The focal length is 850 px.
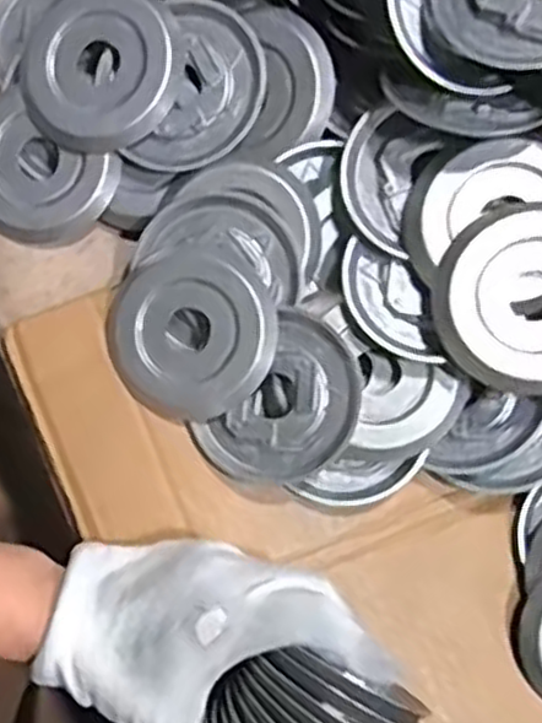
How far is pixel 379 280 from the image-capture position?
1.399 feet

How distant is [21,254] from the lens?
0.45 m

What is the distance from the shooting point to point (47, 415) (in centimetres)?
42.0

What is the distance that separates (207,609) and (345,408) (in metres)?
0.12

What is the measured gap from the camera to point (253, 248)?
1.418 feet

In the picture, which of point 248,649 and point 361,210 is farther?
point 361,210

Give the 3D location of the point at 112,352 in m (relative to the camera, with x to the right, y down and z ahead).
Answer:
(-0.081, -0.004, 0.424)

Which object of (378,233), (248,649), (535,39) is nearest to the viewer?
(248,649)

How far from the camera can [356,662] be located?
0.35m

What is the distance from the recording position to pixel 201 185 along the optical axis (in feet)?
1.41

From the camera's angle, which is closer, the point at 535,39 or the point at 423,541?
the point at 535,39

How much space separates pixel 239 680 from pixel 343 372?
150 mm

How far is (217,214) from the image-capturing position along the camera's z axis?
16.91 inches

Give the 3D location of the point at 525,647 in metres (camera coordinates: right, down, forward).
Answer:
(0.122, 0.140, 0.427)

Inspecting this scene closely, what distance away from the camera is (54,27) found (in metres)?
0.44

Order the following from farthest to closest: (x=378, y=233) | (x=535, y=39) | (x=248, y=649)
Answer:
(x=378, y=233)
(x=535, y=39)
(x=248, y=649)

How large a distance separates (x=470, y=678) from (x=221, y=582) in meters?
0.16

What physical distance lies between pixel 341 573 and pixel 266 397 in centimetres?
9.7

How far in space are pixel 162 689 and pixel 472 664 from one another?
0.552 ft

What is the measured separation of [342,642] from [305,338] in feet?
0.48

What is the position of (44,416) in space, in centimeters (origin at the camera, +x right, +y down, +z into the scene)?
(-11.6, 2.9, 42.1)

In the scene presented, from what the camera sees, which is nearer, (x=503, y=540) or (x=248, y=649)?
(x=248, y=649)

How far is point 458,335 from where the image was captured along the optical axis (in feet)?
1.33
